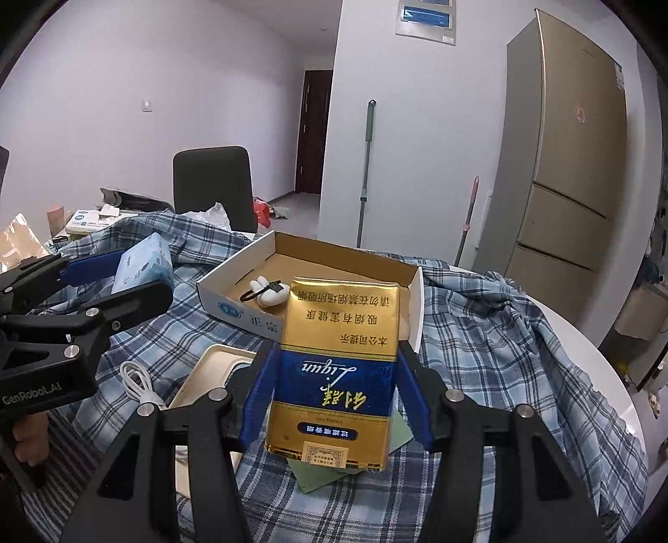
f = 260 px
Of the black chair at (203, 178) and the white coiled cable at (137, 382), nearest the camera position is the white coiled cable.
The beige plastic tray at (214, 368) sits 8.4 in from the camera.
